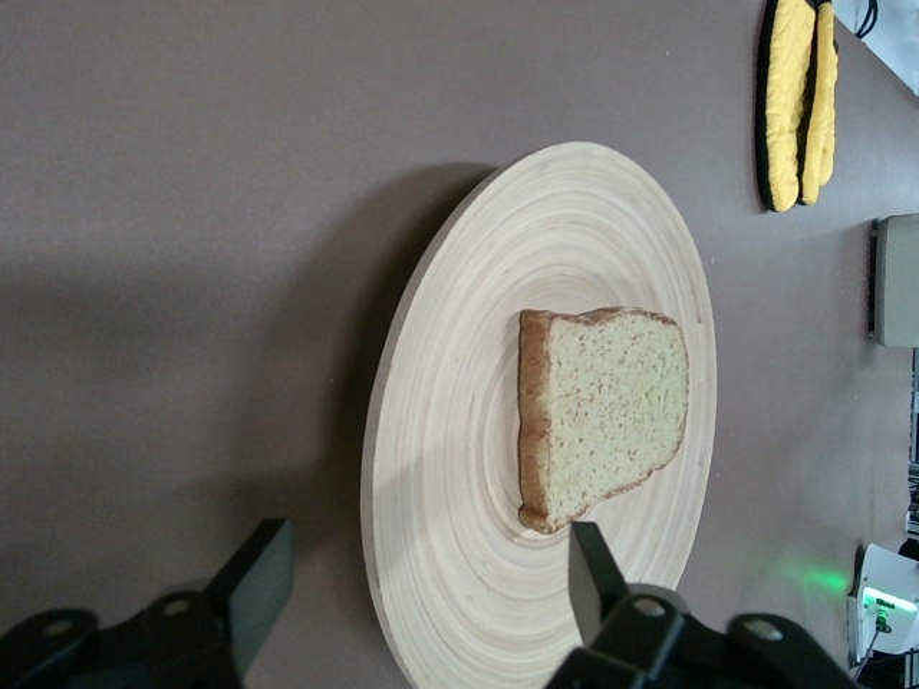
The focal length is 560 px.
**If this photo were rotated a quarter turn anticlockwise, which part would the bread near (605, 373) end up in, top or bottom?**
top

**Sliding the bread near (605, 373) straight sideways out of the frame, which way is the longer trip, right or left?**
left

